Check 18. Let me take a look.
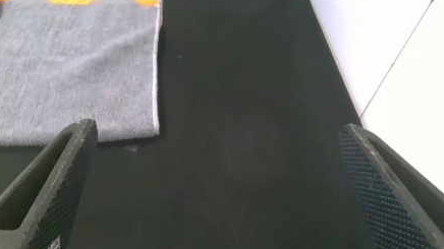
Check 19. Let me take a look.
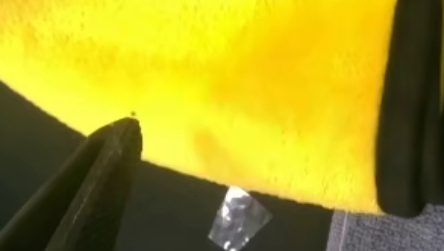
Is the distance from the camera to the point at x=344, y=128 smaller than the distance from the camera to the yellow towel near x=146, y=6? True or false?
True
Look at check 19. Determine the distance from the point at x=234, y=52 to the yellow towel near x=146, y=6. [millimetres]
29mm
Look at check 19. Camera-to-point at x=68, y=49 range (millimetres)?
159mm
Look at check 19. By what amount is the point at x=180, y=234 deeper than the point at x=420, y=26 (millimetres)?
91mm
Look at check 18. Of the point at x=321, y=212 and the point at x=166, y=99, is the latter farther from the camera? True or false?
True
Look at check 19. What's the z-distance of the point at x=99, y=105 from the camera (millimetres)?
158mm
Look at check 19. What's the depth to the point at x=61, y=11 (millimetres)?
155mm
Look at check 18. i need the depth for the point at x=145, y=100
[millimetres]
425mm
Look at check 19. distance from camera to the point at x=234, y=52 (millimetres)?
143mm
